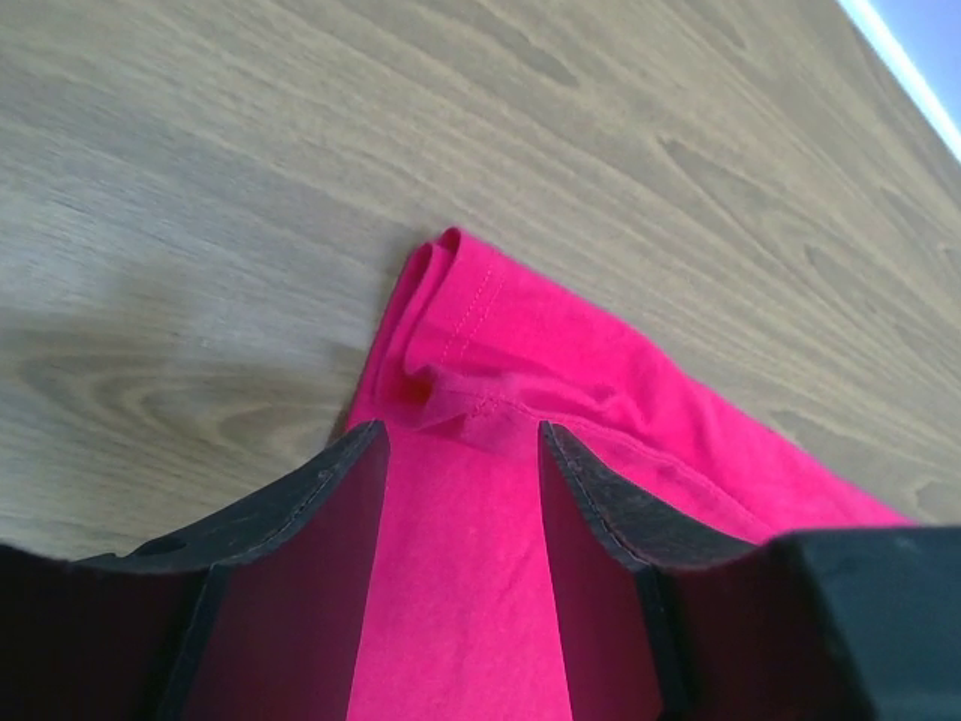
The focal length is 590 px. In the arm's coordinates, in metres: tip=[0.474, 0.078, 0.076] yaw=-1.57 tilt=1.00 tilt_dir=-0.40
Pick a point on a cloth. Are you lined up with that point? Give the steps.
Cloth: at (485, 352)
Where the gripper would land if it went straight down: (384, 418)
Gap right in the image: about 0.035 m
Gap up in the image: about 0.022 m
Image right, in the arm's axes = (cos(yaw), sin(yaw)) = (cos(-1.57), sin(-1.57)) = (0.001, -1.000)
Image up, in the arm's axes = (-sin(yaw), cos(yaw)) = (1.000, 0.001)
Move = gap right * image right + gap up * image up = 0.035 * (0.001, -1.000) + 0.022 * (1.000, 0.001) = (0.022, -0.035) m
Target = tip + move = (0.474, 0.078) + (0.022, -0.035) = (0.496, 0.043) m
Distance to move = sqrt(0.022^2 + (-0.035)^2) = 0.041 m
Lined up (within 0.02 m)? 0.041 >= 0.02, so no
